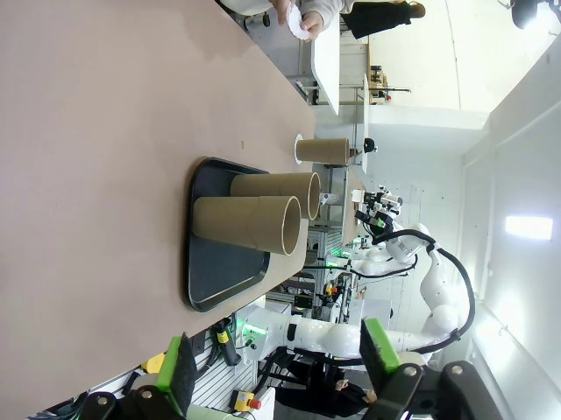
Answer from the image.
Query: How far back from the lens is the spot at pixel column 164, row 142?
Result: 412 mm.
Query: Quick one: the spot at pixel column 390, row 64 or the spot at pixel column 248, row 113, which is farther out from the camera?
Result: The spot at pixel column 390, row 64.
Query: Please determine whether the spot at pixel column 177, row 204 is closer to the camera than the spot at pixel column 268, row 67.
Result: Yep.
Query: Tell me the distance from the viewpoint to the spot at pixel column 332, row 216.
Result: 3236 mm.
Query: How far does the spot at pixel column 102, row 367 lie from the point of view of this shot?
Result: 322 mm.
